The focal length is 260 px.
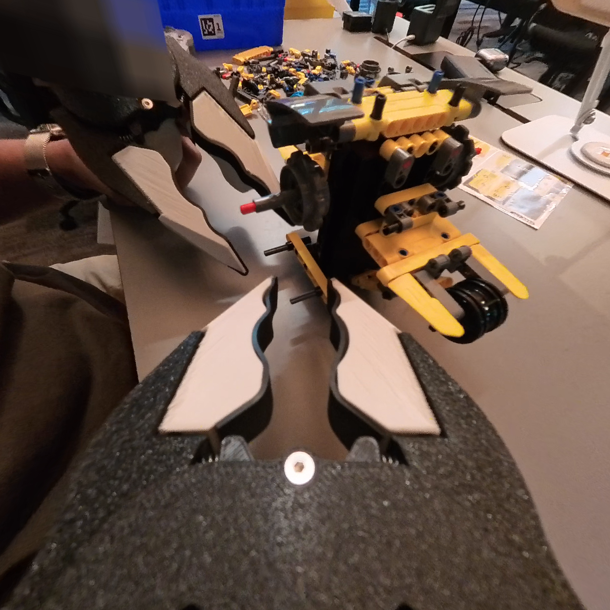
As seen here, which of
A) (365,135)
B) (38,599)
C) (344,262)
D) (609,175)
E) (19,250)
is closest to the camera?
(38,599)

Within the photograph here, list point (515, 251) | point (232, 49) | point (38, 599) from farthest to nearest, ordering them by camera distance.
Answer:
1. point (232, 49)
2. point (515, 251)
3. point (38, 599)

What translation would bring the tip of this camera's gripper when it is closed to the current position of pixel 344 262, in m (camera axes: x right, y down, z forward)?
(0.029, -0.017, 0.036)

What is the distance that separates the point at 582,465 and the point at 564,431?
1.9 centimetres

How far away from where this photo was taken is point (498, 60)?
19.31 inches

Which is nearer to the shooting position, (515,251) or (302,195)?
(302,195)

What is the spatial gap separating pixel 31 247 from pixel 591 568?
168.0 cm

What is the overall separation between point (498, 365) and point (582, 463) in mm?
66

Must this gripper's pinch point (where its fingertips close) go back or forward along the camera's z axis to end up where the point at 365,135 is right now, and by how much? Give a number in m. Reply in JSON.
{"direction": "back", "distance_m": 0.037}

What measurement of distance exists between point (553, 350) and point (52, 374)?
0.38m

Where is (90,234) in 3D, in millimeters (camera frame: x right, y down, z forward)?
(-960, -315, 1146)

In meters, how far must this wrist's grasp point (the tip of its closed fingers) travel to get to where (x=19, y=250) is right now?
1.54

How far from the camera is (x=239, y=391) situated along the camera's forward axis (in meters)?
0.07

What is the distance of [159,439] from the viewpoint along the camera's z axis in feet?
0.20

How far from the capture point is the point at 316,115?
0.10 metres

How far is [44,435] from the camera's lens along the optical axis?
0.567 ft

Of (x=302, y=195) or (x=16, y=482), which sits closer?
(x=302, y=195)

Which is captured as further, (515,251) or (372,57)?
(372,57)

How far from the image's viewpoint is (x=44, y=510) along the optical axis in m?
0.17

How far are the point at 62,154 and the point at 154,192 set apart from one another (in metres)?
0.11

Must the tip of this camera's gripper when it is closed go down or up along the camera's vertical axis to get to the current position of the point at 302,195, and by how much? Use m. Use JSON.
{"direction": "up", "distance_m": 0.039}

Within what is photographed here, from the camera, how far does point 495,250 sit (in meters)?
0.25

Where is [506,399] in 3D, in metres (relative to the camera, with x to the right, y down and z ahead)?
(0.137, 0.064, 0.173)

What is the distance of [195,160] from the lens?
22.5 centimetres

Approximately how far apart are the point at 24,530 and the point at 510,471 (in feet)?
0.86

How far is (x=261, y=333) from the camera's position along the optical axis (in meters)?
0.10

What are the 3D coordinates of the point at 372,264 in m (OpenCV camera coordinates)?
(0.052, -0.031, 0.197)
